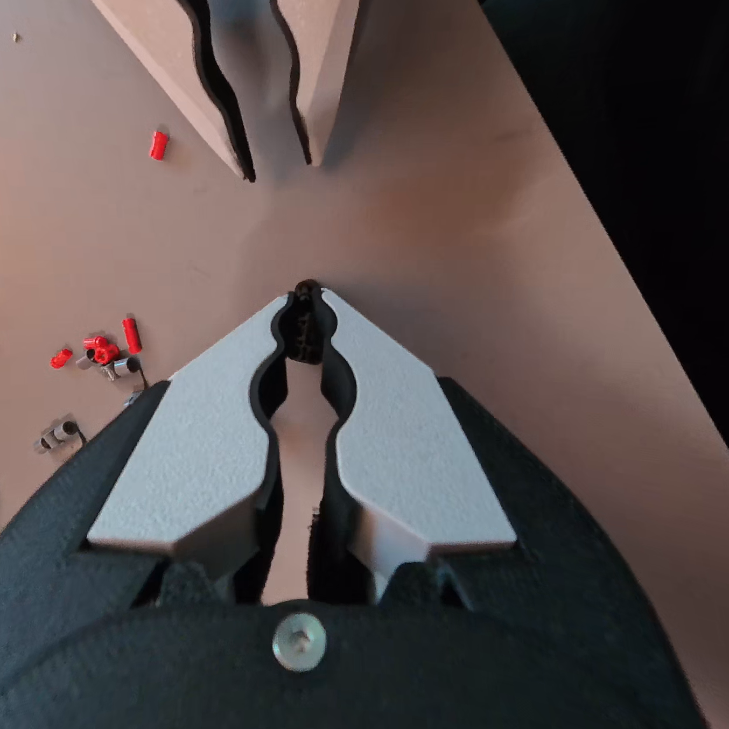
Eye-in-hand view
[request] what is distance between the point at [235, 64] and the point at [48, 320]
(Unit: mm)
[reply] About 141 millimeters.
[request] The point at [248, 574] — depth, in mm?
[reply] About 203 millimeters.
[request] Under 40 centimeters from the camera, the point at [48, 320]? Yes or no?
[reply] Yes.
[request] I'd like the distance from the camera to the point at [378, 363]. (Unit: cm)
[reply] About 10.1 centimeters.
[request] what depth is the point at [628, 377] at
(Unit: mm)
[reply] About 163 millimeters.
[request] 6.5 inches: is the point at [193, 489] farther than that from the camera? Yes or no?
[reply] No.
